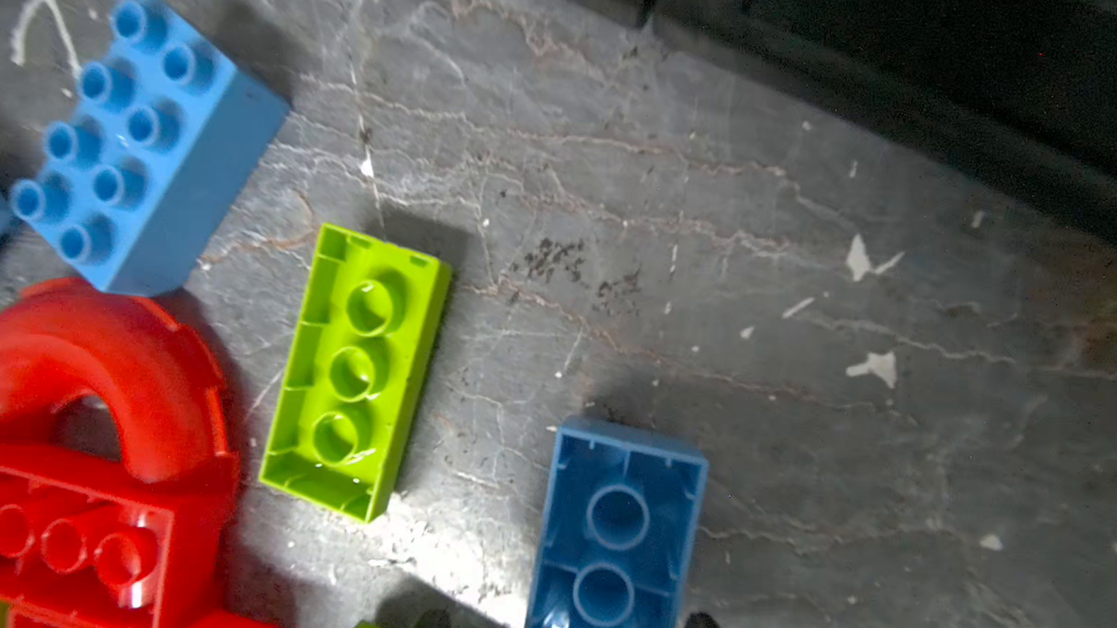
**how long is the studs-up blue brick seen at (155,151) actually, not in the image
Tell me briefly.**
61 mm.

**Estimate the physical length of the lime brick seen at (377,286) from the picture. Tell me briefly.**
Best guess, 65 mm.

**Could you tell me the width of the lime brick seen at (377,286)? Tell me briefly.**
Something like 35 mm.

